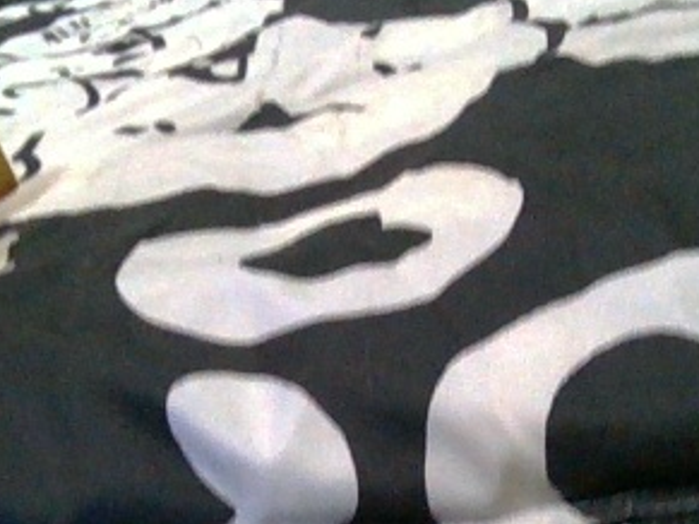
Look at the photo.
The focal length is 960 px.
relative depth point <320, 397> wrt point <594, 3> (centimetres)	-31
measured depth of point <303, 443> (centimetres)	21
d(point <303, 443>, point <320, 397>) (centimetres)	1
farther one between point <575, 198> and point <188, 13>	point <188, 13>
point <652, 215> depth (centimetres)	25
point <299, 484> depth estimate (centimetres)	21
